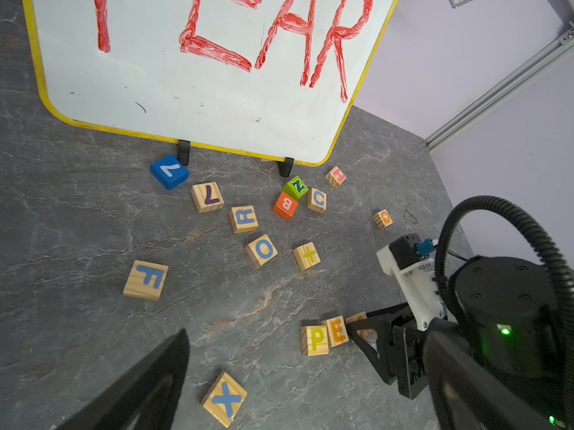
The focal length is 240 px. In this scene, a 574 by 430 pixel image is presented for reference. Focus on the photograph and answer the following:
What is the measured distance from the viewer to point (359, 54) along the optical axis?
32.7cm

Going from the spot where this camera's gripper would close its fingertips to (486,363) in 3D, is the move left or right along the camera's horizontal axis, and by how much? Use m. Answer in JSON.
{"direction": "right", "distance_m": 0.130}

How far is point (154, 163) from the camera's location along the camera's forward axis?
29.2cm

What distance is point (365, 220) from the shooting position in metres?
0.46

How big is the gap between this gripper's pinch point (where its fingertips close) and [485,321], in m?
0.14

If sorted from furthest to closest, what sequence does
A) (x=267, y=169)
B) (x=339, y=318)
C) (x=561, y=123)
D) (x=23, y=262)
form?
(x=561, y=123) → (x=267, y=169) → (x=339, y=318) → (x=23, y=262)

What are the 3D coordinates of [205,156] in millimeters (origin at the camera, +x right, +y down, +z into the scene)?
(-114, -78, 347)

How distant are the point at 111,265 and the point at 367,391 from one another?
339 millimetres

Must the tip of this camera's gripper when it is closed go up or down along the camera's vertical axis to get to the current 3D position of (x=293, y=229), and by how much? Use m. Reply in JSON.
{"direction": "up", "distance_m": 0.028}

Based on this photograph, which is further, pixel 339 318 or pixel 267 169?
pixel 267 169

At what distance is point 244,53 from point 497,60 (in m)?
0.70

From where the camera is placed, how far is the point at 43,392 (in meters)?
0.20

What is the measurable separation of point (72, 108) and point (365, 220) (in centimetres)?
43.7

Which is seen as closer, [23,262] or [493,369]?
[493,369]

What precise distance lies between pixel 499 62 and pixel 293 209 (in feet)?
2.27

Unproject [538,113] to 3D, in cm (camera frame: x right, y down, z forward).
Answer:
(65.3, -24.8, 58.9)

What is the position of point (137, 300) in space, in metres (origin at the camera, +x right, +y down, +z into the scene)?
(-0.145, 0.078, 0.245)

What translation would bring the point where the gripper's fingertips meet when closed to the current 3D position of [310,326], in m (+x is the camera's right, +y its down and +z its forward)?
(0.025, 0.082, 0.208)

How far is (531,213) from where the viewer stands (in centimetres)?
58.7

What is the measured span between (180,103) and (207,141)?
2.06 inches

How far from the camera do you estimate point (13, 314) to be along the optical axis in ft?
0.67

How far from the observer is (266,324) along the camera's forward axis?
294mm

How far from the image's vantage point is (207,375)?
0.25 m

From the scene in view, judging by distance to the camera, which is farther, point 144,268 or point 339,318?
point 339,318

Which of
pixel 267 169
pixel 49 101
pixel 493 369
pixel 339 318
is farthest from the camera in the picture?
pixel 267 169

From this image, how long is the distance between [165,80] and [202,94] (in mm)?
39

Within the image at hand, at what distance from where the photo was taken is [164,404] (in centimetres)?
8.7
